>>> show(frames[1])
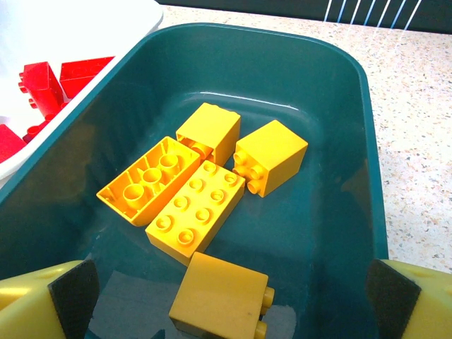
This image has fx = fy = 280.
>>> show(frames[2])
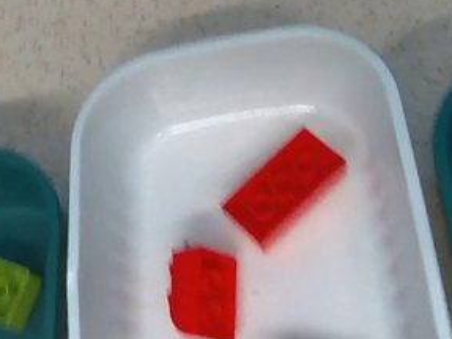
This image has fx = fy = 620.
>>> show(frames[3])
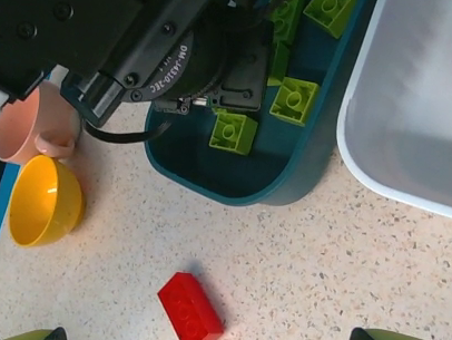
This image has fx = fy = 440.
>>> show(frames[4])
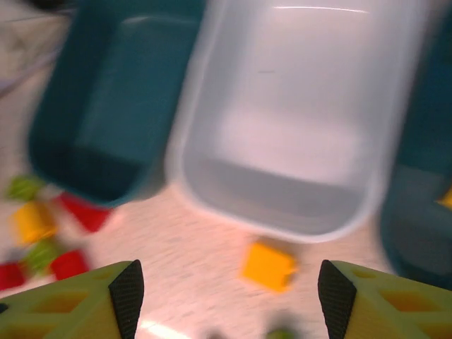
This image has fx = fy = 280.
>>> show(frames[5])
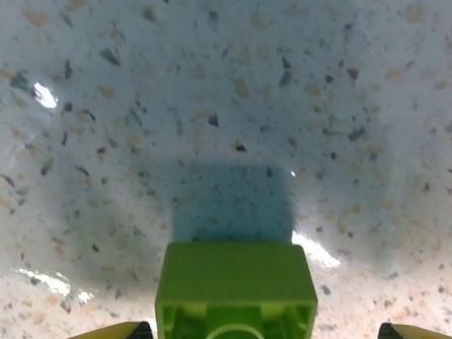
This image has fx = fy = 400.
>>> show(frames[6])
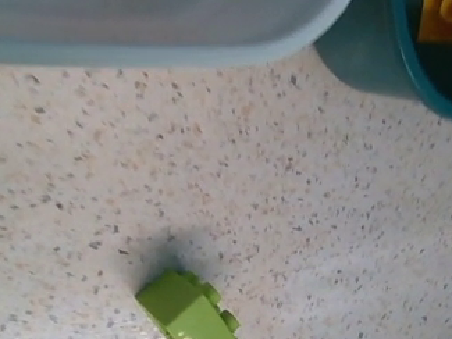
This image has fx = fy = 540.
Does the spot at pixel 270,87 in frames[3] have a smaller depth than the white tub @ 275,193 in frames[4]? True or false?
false
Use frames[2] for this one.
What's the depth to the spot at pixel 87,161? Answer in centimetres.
32.3
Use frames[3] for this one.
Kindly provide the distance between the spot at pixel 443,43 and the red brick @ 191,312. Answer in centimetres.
27.9
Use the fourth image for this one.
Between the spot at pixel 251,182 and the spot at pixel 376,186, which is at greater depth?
spot at pixel 251,182
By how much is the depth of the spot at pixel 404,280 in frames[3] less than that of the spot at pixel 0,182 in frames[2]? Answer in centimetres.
5.8
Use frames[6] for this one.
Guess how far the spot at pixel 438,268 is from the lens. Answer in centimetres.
31.2
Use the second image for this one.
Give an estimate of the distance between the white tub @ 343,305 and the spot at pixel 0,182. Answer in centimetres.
20.3
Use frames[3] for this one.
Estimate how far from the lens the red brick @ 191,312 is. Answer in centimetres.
36.2
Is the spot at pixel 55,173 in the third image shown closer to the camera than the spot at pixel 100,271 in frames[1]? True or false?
false
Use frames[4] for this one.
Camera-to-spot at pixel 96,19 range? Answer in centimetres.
32.1
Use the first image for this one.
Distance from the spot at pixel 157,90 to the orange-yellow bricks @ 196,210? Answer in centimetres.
11.9
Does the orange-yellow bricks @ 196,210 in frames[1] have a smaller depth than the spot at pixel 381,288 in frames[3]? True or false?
true
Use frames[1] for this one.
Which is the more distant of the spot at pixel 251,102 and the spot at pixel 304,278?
spot at pixel 251,102
